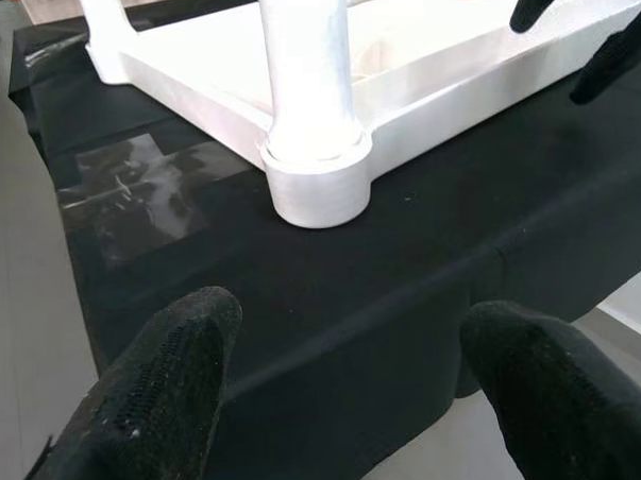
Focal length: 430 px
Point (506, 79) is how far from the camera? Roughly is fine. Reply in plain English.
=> In this image, the depth of point (506, 79) is roughly 29 cm.
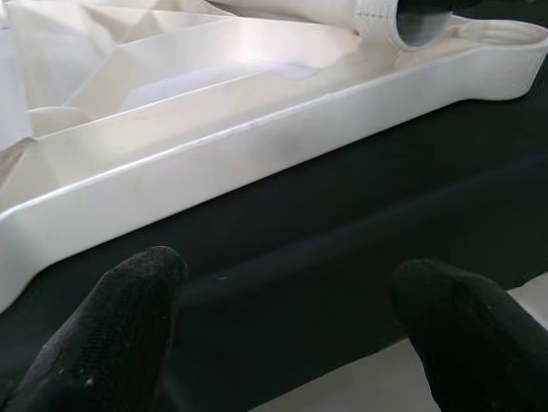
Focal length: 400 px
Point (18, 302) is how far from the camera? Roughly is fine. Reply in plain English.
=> In this image, the depth of point (18, 302) is roughly 15 cm.
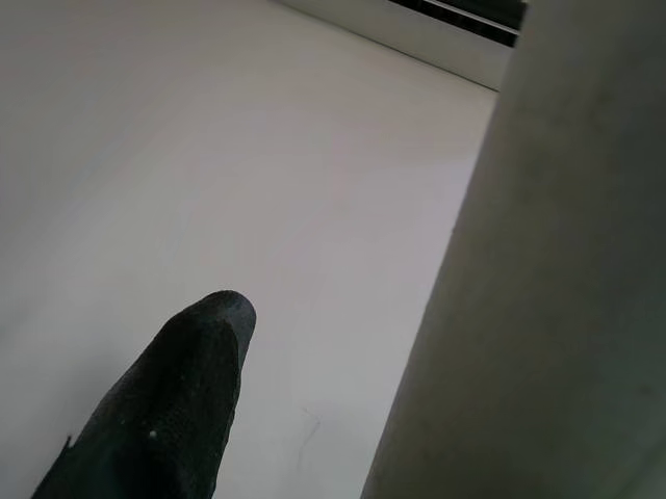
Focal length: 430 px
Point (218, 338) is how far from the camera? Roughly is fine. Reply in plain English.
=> In this image, the depth of point (218, 338) is roughly 8 cm.
